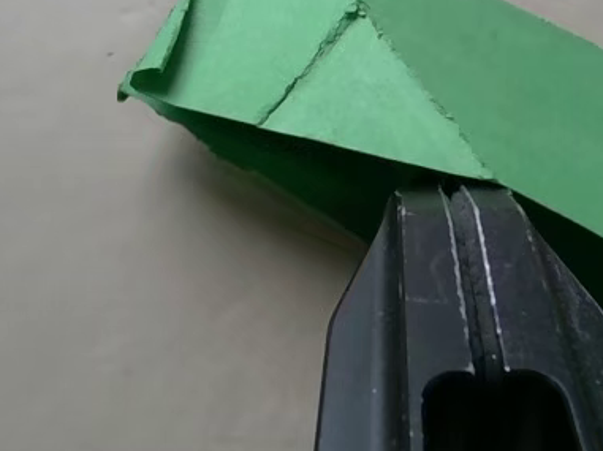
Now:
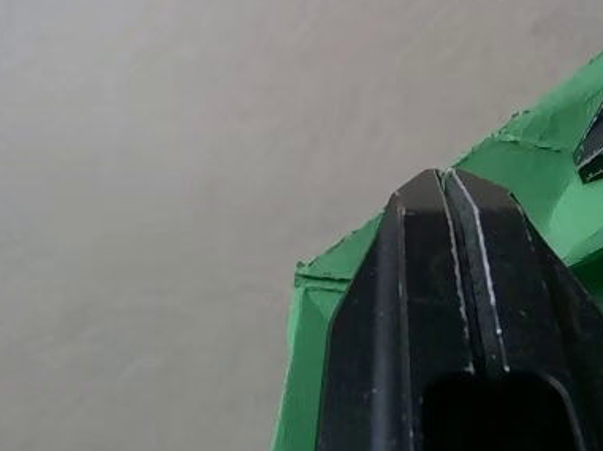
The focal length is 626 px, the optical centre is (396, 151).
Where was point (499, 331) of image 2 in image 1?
on the gripper
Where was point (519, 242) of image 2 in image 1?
on the gripper
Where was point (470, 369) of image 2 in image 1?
on the gripper
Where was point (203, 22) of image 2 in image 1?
out of view
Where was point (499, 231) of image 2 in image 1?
on the gripper
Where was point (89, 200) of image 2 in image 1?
out of view
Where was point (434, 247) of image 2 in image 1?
on the gripper
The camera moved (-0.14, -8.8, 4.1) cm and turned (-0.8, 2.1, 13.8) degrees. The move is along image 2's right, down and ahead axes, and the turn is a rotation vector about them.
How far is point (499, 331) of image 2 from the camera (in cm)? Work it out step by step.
In image 1: it moves with the camera, so can't triangulate
Estimated depth ≈ 6.0 cm
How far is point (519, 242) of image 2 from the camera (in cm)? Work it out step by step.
In image 1: it moves with the camera, so can't triangulate
Estimated depth ≈ 7.0 cm
